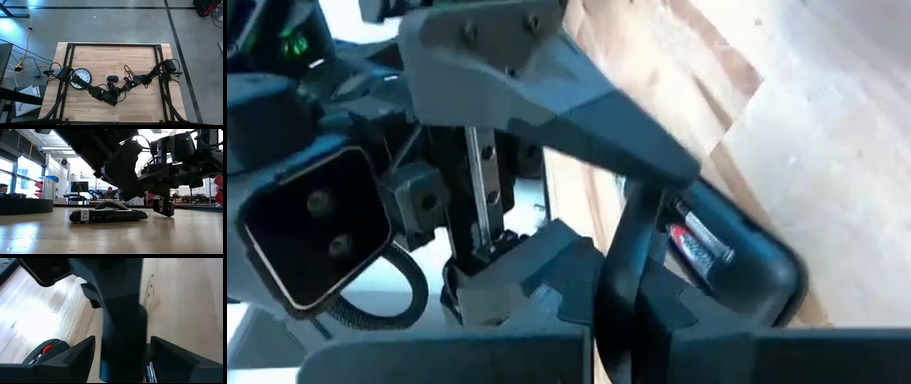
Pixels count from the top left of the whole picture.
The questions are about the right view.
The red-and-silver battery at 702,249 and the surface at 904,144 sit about 7.1 cm from each other.
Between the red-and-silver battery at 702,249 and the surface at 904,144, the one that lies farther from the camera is the red-and-silver battery at 702,249.
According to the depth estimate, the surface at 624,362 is 7.8 cm from the camera.
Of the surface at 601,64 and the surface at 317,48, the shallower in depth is the surface at 317,48.
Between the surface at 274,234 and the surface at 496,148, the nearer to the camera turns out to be the surface at 274,234.
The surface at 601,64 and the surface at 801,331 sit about 32.3 cm from each other.
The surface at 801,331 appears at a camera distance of 3.6 cm.
